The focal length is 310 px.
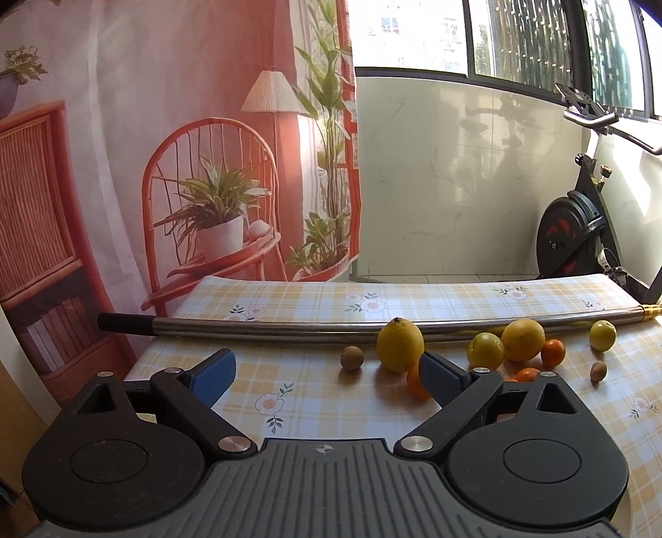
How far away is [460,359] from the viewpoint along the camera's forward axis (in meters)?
0.351

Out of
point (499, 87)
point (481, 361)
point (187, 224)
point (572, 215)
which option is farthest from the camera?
point (499, 87)

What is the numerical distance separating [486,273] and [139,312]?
1.576 metres

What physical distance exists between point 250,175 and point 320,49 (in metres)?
0.522

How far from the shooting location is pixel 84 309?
1.433ft

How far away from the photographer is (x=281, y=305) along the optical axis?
1.577 feet

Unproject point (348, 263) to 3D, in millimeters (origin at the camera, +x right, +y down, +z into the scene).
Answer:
(94, -69, 1244)

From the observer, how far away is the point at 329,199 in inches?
41.54

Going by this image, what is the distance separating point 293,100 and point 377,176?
2.054 feet

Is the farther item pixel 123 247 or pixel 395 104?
pixel 395 104

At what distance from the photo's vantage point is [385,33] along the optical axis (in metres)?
1.090

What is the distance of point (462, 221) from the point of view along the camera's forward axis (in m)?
1.392

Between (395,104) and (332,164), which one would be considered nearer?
(332,164)

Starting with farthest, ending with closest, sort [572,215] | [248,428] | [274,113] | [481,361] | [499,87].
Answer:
1. [499,87]
2. [572,215]
3. [274,113]
4. [481,361]
5. [248,428]

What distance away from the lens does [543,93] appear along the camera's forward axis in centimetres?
106.0

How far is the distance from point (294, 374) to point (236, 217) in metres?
0.491

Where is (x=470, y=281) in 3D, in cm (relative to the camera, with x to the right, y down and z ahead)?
(74.7, 0.5, 147.5)

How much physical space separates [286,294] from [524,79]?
1.703 meters

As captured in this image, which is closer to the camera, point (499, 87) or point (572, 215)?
point (572, 215)

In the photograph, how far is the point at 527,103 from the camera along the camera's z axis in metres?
1.081

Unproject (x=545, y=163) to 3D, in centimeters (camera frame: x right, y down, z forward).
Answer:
(112.8, -60.0, 120.5)

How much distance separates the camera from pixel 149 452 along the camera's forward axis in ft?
0.171

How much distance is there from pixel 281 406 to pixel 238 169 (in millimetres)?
580
